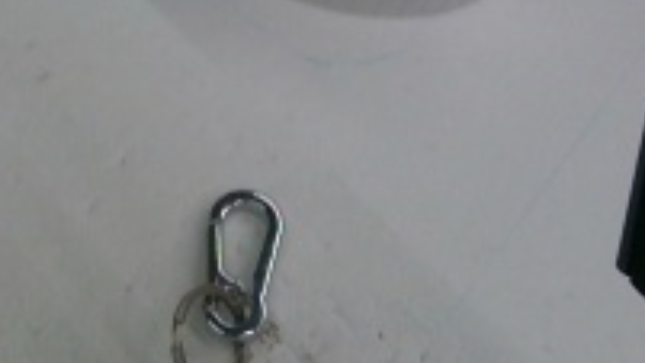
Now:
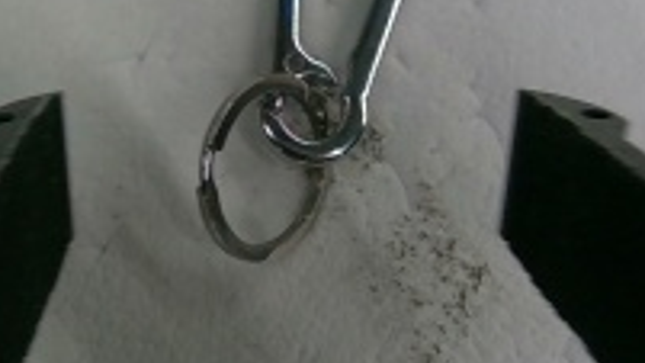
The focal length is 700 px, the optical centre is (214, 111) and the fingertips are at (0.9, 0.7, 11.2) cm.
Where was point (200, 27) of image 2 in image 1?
[163, 268]
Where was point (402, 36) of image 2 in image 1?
[284, 268]
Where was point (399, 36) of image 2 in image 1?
[282, 267]
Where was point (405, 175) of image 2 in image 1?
[296, 350]
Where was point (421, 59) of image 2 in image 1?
[297, 280]
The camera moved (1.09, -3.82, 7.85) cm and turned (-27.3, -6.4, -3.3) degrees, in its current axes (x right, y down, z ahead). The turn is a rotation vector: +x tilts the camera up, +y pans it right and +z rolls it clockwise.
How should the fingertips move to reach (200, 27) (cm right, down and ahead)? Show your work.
Same point in image 1: (163, 268)
Lens distortion: small
Without the rotation = (163, 268) rotated by (27.3, 6.4, 3.3) degrees = (243, -73)
Parallax in y = -73 - 27 = -100 px
Pixels from centre = -73 - 111 = -184 px
Depth = (focal length × move down - pixels from centre × move ahead) / parallax = (700 × (-3.82) - (-184) × 7.85) / (-100) = (-2674 - (-1444.4)) / (-100) = -1229.6 / (-100) = 12.3 cm
Right of the camera = (x - centre x) × depth / focal length = (200 - 214) × 12.3 / 700 = -0.2 cm
Down from the camera = (y - centre y) × depth / focal length = (27 - 111) × 12.3 / 700 = -1.5 cm
Offset = (right, down, depth) - fingertips = (-0.2, -1.5, 12.3) - (0.9, 0.7, 11.2) = (-1.1, -2.2, 1.1) cm
Between the fingers? no
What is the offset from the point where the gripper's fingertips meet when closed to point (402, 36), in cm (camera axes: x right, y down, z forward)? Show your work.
Same point in image 1: (284, 268)
Lens distortion: small
Without the rotation = (284, 268) rotated by (27.3, 6.4, 3.3) degrees = (367, -66)
Parallax in y = -66 - 36 = -102 px
Pixels from centre = -66 - 111 = -177 px
Depth = (focal length × move down - pixels from centre × move ahead) / parallax = (700 × (-3.82) - (-177) × 7.85) / (-102) = (-2674 - (-1389.45)) / (-102) = -1284.55 / (-102) = 12.6 cm
Right of the camera = (x - centre x) × depth / focal length = (402 - 214) × 12.6 / 700 = 3.4 cm
Down from the camera = (y - centre y) × depth / focal length = (36 - 111) × 12.6 / 700 = -1.4 cm
Offset = (right, down, depth) - fingertips = (3.4, -1.4, 12.6) - (0.9, 0.7, 11.2) = (2.5, -2.1, 1.4) cm
Between the fingers? no
